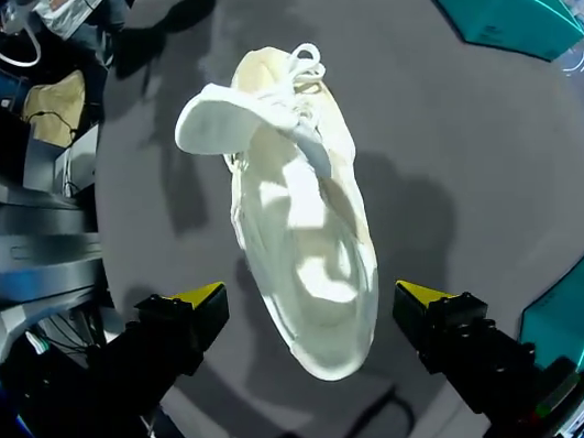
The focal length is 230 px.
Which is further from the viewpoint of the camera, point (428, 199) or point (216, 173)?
point (216, 173)

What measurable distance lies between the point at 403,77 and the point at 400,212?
0.162 m

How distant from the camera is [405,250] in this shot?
219mm

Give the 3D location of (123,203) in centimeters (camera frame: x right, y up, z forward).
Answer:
(-24.1, 1.8, 26.9)

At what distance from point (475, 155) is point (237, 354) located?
1.227 feet

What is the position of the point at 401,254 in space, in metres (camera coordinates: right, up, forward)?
(0.112, -0.038, 0.220)

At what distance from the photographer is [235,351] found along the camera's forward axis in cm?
24.7

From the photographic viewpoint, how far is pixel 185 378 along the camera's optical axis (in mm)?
260

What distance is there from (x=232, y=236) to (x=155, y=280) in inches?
5.22

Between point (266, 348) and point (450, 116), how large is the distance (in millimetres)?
348

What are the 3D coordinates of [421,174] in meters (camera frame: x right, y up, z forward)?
(0.136, 0.046, 0.216)

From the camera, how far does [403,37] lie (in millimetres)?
212

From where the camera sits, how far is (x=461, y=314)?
6.3 cm

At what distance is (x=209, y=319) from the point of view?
0.299 ft

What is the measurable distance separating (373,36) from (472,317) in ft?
1.036

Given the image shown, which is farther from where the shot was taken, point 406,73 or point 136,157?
point 136,157

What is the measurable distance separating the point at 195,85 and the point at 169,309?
0.940ft

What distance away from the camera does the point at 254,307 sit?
24.3 centimetres

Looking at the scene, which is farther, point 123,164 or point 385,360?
point 123,164

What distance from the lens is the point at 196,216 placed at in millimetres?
251

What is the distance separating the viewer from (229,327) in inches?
9.76
